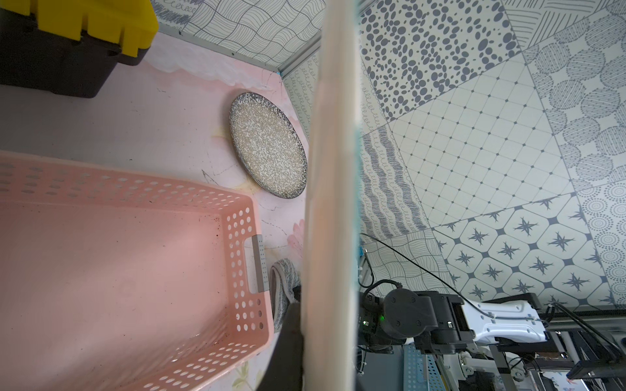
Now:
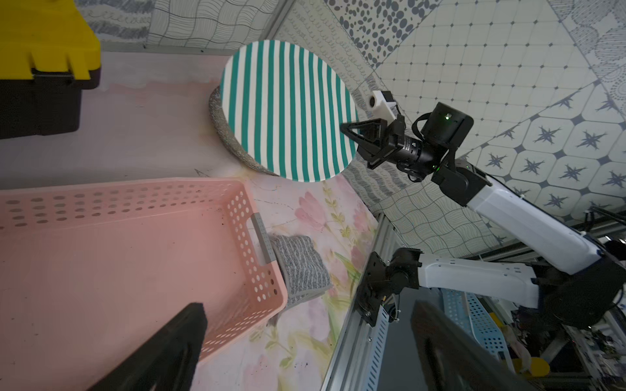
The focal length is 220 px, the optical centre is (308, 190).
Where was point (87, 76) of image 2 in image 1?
[135, 54]
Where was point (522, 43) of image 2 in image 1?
[519, 142]
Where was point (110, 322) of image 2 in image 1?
[71, 328]
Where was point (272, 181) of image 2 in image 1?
[272, 201]
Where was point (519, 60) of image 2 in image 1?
[514, 155]
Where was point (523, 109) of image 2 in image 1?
[510, 198]
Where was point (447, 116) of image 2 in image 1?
moved
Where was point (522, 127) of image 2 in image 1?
[506, 213]
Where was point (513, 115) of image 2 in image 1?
[501, 201]
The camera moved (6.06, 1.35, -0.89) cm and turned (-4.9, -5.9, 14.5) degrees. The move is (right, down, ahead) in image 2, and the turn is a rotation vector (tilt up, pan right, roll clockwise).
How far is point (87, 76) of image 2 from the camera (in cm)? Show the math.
Same point in image 1: (135, 54)
Lens distortion: small, but non-square pixels can throw off triangulation
Depth by eye ~ 24.5 cm
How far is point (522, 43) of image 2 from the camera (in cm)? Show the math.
Same point in image 1: (519, 142)
Lens distortion: small, but non-square pixels can throw off triangulation
Depth by eye ~ 51.2 cm
